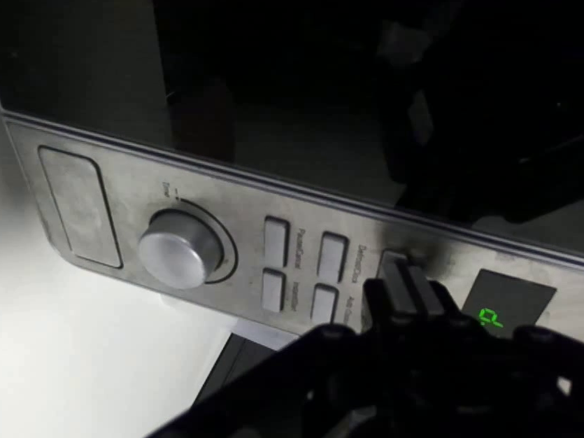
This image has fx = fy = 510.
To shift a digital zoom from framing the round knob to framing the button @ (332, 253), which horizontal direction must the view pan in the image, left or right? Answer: right
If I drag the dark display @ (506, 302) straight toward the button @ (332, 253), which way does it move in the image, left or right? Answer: left
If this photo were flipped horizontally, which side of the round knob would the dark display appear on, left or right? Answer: left
